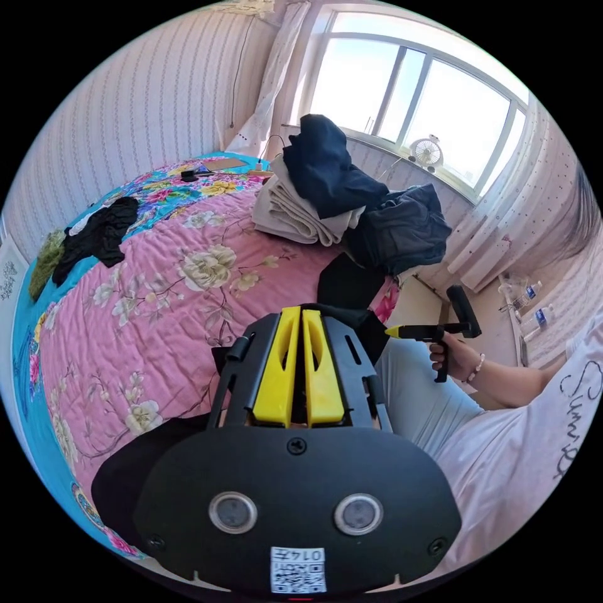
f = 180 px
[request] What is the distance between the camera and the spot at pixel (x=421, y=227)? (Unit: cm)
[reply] The spot at pixel (x=421, y=227) sits about 50.1 centimetres away.
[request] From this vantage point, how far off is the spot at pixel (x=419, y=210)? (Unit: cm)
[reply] It's about 48.0 centimetres away.
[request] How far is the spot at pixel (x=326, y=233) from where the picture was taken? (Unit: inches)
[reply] Approximately 20.2 inches.
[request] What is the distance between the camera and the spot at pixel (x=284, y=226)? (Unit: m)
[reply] I'd say 0.536 metres.
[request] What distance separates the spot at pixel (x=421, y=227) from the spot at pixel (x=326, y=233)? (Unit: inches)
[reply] 13.7 inches or so.
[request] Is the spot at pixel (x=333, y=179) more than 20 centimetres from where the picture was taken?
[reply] yes
